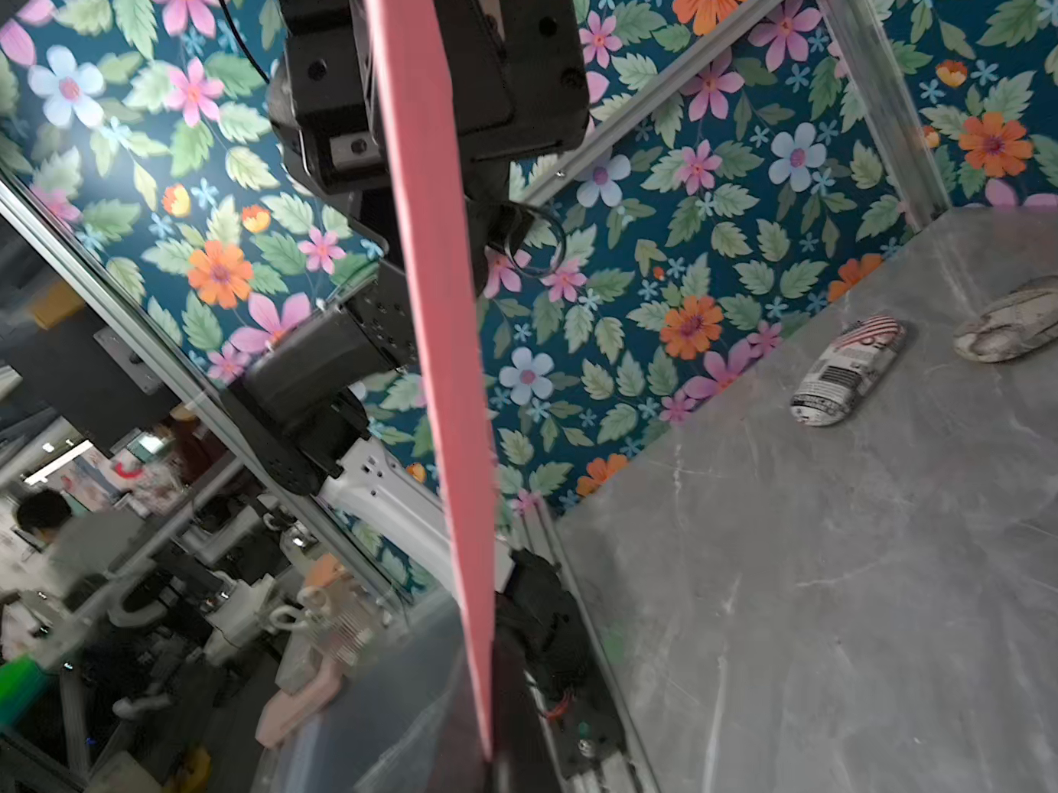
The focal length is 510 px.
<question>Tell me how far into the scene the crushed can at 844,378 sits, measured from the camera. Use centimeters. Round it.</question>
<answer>59</answer>
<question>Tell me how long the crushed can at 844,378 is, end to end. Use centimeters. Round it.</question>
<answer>17</answer>
